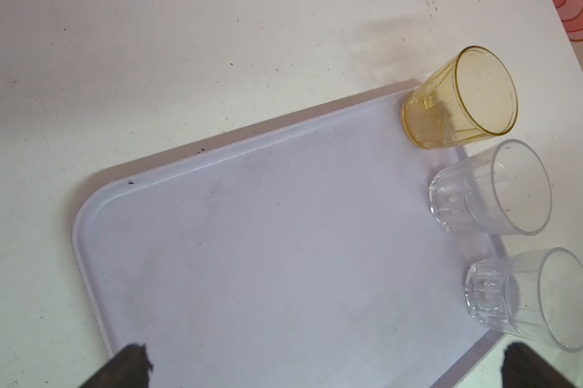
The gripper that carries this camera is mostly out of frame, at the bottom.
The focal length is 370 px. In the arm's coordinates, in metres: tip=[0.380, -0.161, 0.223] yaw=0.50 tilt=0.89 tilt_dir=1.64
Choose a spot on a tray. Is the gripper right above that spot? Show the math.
Tray: at (279, 280)
Where the gripper would land: (189, 316)
Offset right in the picture ≈ 0.068 m
Offset up in the picture ≈ 0.023 m
Picture right, in the arm's axes = (cos(yaw), sin(yaw)) = (cos(0.50), sin(0.50)) = (0.878, 0.479)
Picture up, in the arm's axes = (-sin(yaw), cos(yaw)) = (-0.479, 0.878)
Move = offset right × picture right + offset up × picture up = 0.068 × (0.878, 0.479) + 0.023 × (-0.479, 0.878) = (0.049, 0.053) m
Target = tip + move = (0.380, -0.161) + (0.049, 0.053) = (0.429, -0.108) m
Length of the move = √(0.049² + 0.053²) = 0.072 m
Lined up (within 0.02 m)? 0.072 ≥ 0.02, so no
